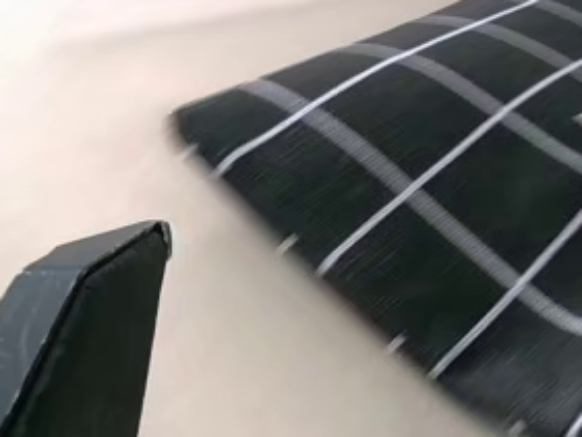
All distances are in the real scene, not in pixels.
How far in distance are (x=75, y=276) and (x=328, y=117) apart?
14.4cm

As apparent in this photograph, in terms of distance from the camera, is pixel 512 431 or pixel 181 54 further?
pixel 181 54

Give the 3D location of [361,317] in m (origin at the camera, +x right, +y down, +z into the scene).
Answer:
(0.017, 0.023, 0.191)

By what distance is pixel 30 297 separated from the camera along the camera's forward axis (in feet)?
0.25

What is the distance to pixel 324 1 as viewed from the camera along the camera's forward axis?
29.1cm

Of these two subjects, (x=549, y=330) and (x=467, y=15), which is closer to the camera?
(x=549, y=330)

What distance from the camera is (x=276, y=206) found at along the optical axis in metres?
0.20

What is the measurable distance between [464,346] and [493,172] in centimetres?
5.4

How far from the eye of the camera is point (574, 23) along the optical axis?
28.8 centimetres

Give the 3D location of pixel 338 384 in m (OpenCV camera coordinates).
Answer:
(0.011, 0.036, 0.179)

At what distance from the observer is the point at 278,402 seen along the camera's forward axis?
0.17 meters

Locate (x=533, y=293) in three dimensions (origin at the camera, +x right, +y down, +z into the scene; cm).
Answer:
(5.9, 1.8, 19.4)

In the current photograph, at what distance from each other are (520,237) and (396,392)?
54 millimetres

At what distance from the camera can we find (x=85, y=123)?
0.21m

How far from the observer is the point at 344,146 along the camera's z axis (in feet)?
0.69

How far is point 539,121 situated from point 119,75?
0.12 metres

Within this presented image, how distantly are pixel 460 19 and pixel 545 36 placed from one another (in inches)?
1.21

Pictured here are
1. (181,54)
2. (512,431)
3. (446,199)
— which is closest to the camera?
(512,431)

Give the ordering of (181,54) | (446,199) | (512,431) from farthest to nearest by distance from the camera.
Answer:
(181,54) > (446,199) > (512,431)

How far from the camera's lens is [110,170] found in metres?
0.20

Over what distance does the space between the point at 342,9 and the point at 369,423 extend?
6.52 inches

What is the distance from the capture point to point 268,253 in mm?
200

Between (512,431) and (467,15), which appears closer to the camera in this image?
(512,431)
